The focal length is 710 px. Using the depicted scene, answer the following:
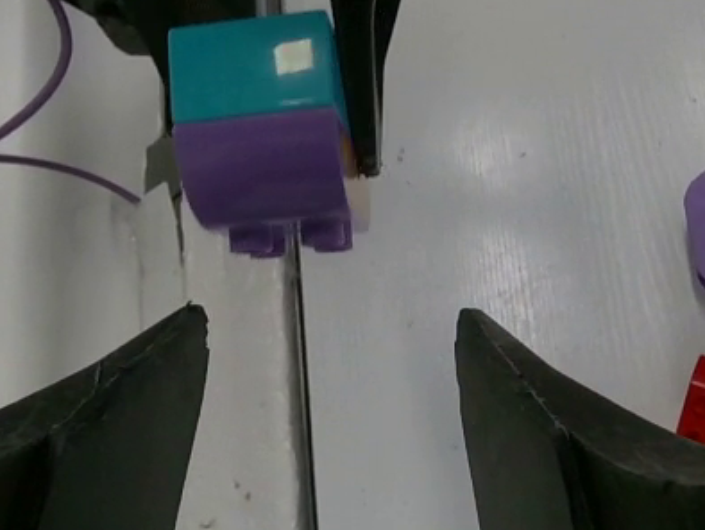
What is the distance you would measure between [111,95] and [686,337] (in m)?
0.520

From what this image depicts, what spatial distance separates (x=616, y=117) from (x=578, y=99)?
26 mm

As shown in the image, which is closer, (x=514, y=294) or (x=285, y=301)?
(x=514, y=294)

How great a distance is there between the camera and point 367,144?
0.525ft

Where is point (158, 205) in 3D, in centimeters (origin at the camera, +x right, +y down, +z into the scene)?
(-15.8, -4.9, 57.0)

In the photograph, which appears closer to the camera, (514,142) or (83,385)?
(83,385)

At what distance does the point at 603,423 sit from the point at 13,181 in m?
0.706

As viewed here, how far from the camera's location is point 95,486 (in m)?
0.088

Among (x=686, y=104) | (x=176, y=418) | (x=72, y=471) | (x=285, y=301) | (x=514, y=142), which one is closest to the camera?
(x=72, y=471)

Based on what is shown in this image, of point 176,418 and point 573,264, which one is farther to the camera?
point 573,264

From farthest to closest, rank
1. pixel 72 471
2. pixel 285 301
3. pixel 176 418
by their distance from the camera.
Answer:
pixel 285 301
pixel 176 418
pixel 72 471

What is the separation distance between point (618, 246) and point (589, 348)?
59 mm

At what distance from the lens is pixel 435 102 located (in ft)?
1.523

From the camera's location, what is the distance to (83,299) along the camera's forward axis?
601 millimetres

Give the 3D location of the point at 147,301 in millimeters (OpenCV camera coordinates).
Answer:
(-163, 29, 560)

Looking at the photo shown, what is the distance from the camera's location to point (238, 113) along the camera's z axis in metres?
0.130

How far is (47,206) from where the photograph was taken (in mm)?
650

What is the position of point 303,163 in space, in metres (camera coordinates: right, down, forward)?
(-0.009, -0.019, 0.132)

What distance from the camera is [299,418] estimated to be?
46.3 cm

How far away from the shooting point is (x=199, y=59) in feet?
0.431

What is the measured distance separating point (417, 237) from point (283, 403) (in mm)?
140

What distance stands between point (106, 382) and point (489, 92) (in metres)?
0.389

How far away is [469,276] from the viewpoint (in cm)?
42.7
